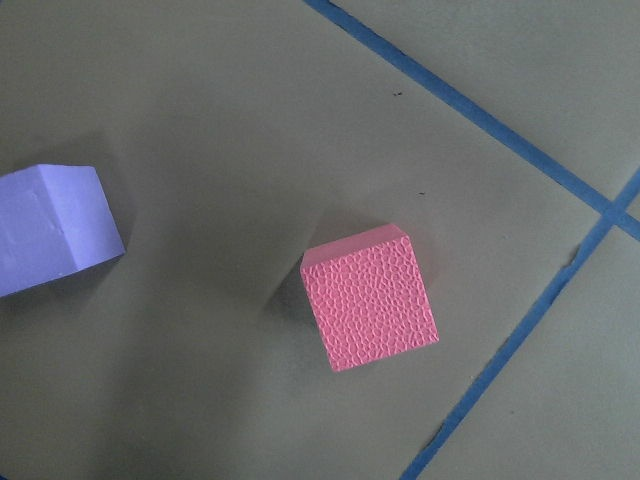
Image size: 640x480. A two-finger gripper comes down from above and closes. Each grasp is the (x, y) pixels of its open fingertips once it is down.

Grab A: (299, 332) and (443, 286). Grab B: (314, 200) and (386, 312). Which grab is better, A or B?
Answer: A

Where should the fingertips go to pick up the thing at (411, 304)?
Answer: [[299, 311], [432, 270]]

